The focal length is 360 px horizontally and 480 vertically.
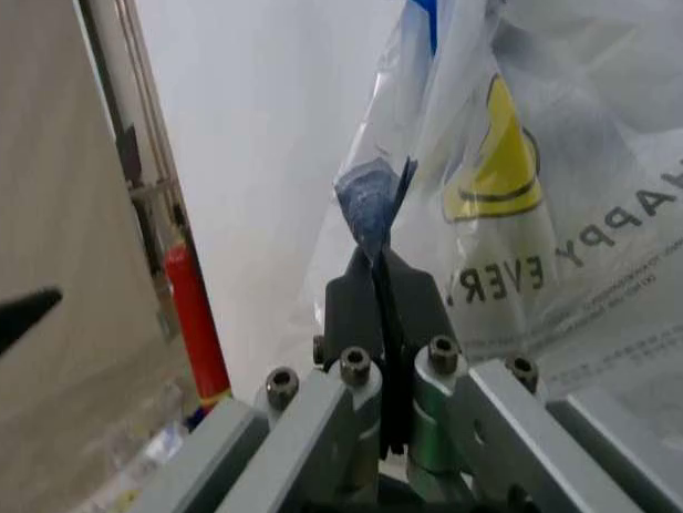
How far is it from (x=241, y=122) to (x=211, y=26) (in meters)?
0.142

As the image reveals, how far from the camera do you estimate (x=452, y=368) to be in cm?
9.0

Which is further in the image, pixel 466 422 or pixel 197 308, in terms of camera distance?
pixel 197 308

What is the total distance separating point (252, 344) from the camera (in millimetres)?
856

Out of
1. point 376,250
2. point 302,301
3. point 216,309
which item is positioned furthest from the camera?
point 216,309

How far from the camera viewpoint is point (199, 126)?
769 mm

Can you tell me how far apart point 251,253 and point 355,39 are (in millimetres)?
410

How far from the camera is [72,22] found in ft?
5.589

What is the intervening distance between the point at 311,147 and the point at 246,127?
167 millimetres

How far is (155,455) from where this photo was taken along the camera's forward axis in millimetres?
983

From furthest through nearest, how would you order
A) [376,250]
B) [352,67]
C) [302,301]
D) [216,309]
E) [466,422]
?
[216,309]
[302,301]
[352,67]
[376,250]
[466,422]

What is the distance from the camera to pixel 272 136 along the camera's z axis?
0.637m

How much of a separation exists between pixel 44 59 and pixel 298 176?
177.5 cm

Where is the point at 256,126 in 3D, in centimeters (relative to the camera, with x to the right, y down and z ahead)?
(-15.7, -17.8, 65.7)

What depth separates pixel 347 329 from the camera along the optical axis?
103mm

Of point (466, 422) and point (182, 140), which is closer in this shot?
point (466, 422)

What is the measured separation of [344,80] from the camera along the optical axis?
51.7 cm

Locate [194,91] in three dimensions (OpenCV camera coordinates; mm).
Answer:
(-311, -260, 749)

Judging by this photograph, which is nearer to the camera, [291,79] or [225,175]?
[291,79]

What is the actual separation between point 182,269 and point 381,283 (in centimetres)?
92.4

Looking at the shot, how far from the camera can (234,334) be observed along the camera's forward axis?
90.1cm

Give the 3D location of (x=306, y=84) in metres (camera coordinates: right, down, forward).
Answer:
(-0.056, -0.201, 0.562)

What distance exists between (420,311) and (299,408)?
1.88 inches
